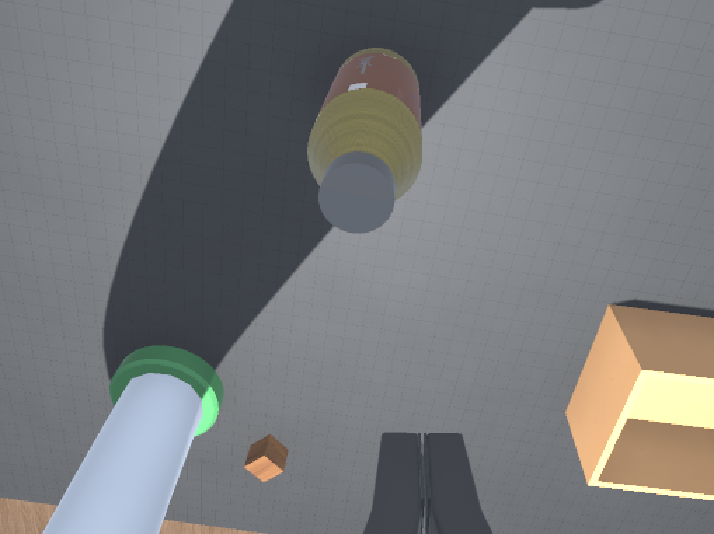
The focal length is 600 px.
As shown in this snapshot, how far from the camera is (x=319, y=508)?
583 mm

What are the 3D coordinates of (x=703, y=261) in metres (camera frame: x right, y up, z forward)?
(0.247, 0.004, 0.415)

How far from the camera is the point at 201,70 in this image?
1.233 feet

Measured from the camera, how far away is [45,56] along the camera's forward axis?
37.9 centimetres

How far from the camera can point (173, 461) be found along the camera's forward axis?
1.407ft

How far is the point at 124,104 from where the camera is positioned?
1.282 ft

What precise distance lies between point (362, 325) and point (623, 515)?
0.33m

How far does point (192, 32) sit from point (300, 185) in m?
0.11

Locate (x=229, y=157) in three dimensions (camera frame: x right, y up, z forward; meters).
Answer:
(-0.085, 0.073, 0.404)

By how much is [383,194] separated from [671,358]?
26.9 centimetres

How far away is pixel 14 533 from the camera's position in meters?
2.07

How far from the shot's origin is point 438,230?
41.9 centimetres

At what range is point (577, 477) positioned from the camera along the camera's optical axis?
21.09 inches
